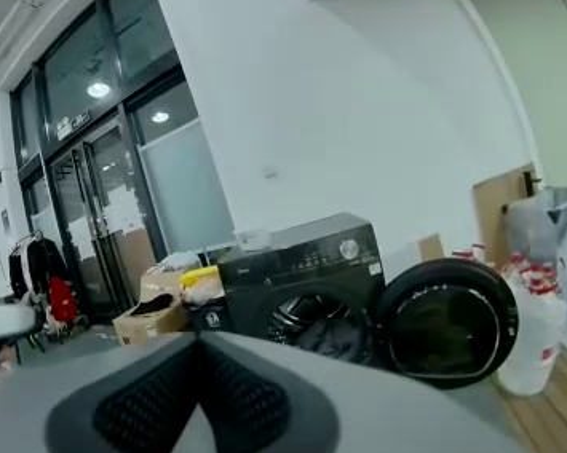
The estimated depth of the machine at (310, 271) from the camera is 0.87 m.
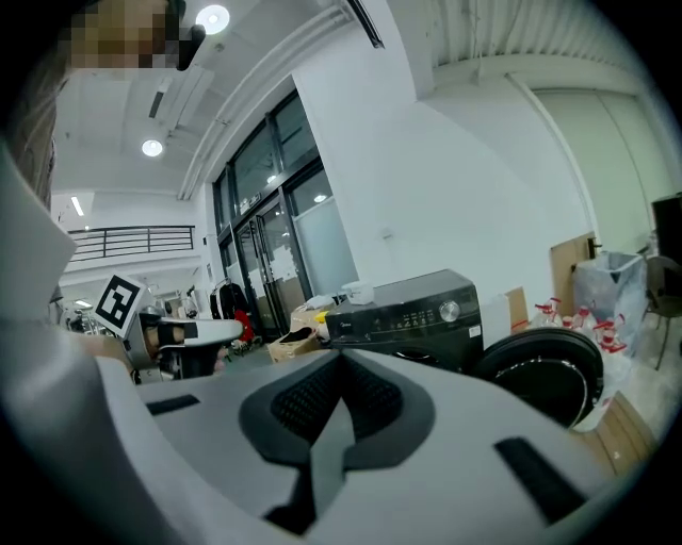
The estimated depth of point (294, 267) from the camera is 2.34 m.
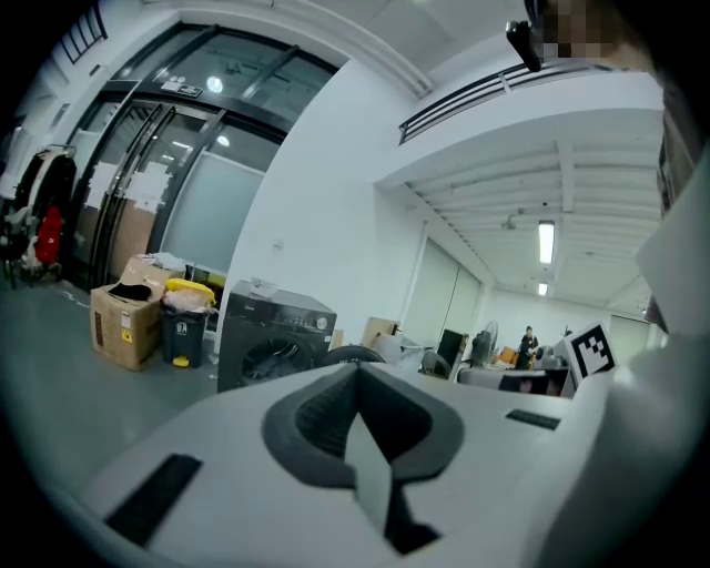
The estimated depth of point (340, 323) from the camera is 1.98 m.
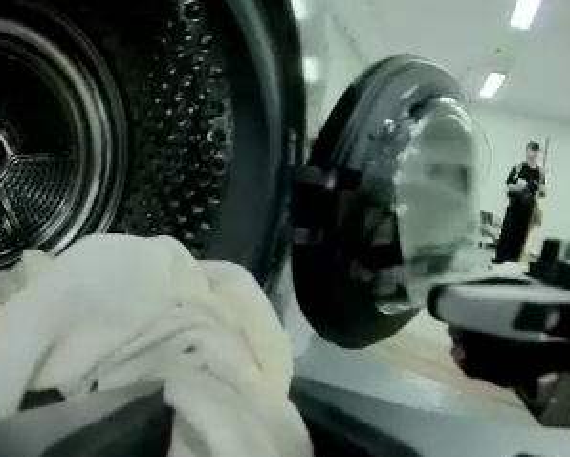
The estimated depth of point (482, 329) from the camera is 0.17 m.
